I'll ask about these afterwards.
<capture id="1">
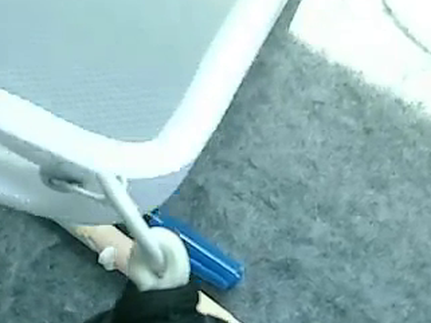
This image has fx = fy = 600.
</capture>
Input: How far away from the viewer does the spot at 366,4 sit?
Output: ~27.7 cm
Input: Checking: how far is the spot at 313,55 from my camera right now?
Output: ~26.7 cm
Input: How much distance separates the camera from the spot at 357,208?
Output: ~24.9 cm
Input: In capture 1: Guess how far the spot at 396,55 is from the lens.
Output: ~27.1 cm
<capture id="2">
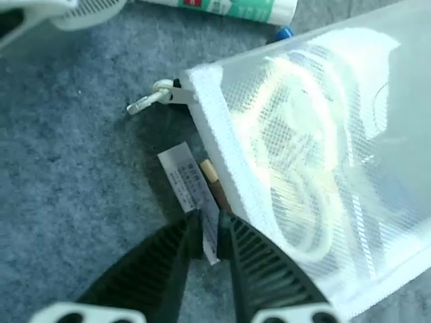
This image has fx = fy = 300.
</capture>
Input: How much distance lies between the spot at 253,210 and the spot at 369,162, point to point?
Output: ~8.3 cm
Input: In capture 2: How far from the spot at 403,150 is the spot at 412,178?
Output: ~1.8 cm
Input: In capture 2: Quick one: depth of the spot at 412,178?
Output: ~18.2 cm
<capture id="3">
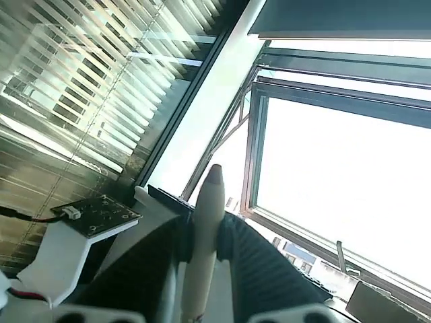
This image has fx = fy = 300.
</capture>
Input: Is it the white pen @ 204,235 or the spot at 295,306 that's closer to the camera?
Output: the spot at 295,306
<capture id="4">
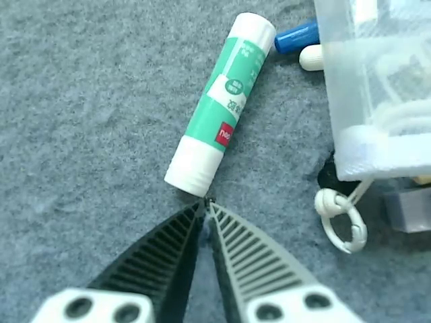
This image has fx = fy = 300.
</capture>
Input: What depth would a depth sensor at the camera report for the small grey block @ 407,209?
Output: ~11.4 cm
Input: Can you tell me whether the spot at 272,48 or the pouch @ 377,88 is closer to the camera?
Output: the pouch @ 377,88
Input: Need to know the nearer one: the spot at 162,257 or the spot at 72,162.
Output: the spot at 162,257
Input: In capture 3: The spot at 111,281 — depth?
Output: ~8.5 cm
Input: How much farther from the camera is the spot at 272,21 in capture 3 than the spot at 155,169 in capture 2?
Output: 51.6 cm
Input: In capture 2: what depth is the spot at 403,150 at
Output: ~18.1 cm
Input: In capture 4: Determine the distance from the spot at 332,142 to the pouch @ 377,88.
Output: ~4.1 cm
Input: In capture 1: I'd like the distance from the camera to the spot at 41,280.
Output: ~22.7 cm
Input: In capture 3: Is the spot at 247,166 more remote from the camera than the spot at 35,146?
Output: yes
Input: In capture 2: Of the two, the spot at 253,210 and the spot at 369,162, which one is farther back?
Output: the spot at 369,162
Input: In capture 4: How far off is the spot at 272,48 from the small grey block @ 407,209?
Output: ~9.0 cm
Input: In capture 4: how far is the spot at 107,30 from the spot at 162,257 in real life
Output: ~12.5 cm
